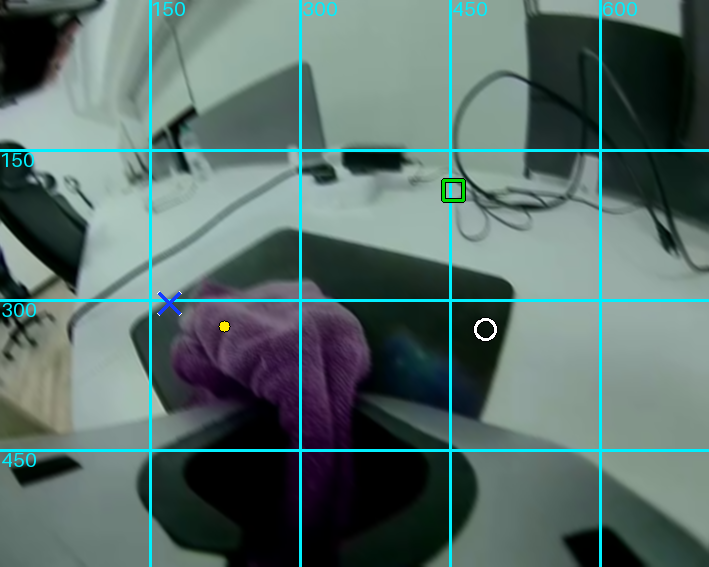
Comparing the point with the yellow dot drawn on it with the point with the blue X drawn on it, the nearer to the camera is the point with the yellow dot drawn on it.
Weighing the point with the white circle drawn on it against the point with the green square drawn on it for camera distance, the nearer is the point with the white circle drawn on it.
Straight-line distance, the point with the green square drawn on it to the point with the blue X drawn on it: 38.7 cm.
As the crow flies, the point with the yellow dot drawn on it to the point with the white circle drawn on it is 14.8 cm.
